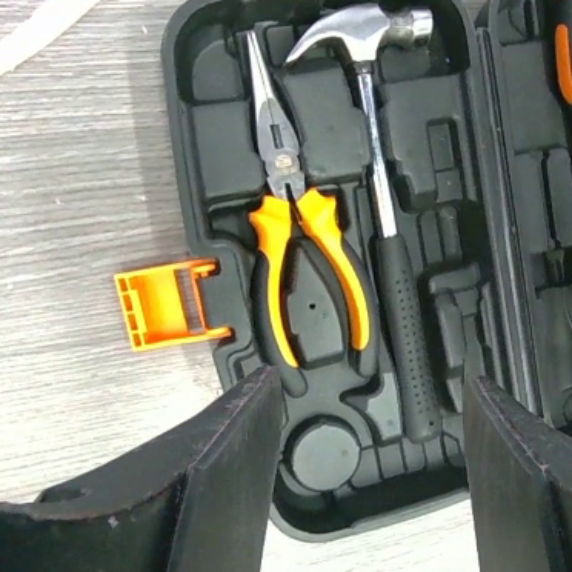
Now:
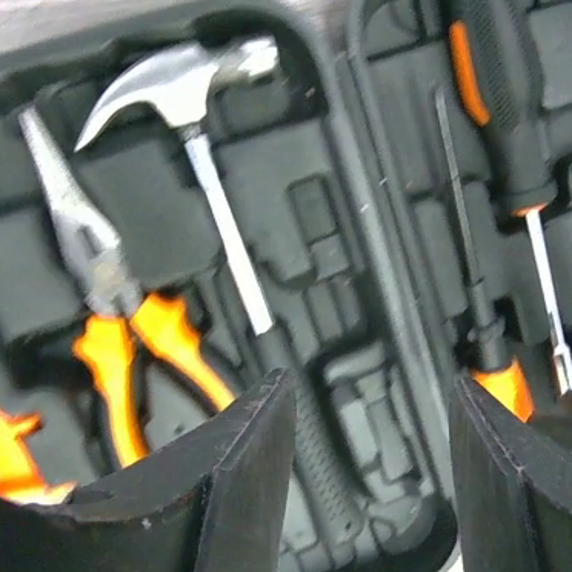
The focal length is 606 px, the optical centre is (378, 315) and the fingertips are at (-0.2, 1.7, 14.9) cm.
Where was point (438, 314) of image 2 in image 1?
[526, 248]
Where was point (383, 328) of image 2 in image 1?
[483, 252]
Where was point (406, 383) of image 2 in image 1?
[494, 301]
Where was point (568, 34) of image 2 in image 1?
out of view
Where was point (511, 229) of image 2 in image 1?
out of view
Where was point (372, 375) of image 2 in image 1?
[466, 292]
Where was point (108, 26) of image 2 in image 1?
out of view
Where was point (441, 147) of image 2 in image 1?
[537, 120]
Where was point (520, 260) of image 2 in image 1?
out of view
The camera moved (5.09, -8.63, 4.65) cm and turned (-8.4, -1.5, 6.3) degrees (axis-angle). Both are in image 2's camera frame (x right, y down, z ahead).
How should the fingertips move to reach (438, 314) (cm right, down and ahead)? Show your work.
Match in image 1: (526, 248)
Lens distortion: small
With the camera's turn undone = (526, 248) rotated by (8.4, 1.5, -6.3) degrees = (534, 138)
Disparity in y = 138 - 314 = -176 px
Pixels from centre = 138 - 315 = -177 px
Depth = (focal length * move down - pixels from centre * move ahead) / disparity = (606 * (-8.63) - (-177) * 4.65) / (-176) = (-5229.78 - (-823.05)) / (-176) = -4406.73 / (-176) = 25.0 cm
Right of the camera = (x - centre x) * depth / focal length = (438 - 378) * 25.0 / 606 = 2.5 cm
Down from the camera = (y - centre y) * depth / focal length = (314 - 315) * 25.0 / 606 = 0.0 cm
Offset = (right, down, depth) - fingertips = (2.5, 0.0, 25.0) - (-0.2, 1.7, 14.9) = (2.7, -1.7, 10.1) cm
Between the fingers? no
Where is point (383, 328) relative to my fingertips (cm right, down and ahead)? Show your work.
Match in image 1: (483, 252)
Lens distortion: small
With the camera's turn undone = (483, 252) rotated by (8.4, 1.5, -6.3) degrees = (490, 147)
Disparity in y = 147 - 328 = -181 px
Pixels from centre = 147 - 315 = -168 px
Depth = (focal length * move down - pixels from centre * move ahead) / disparity = (606 * (-8.63) - (-168) * 4.65) / (-181) = (-5229.78 - (-781.2)) / (-181) = -4448.58 / (-181) = 24.6 cm
Right of the camera = (x - centre x) * depth / focal length = (383 - 378) * 24.6 / 606 = 0.2 cm
Down from the camera = (y - centre y) * depth / focal length = (328 - 315) * 24.6 / 606 = 0.5 cm
Offset = (right, down, depth) - fingertips = (0.2, 0.5, 24.6) - (-0.2, 1.7, 14.9) = (0.4, -1.2, 9.7) cm
Between the fingers? no
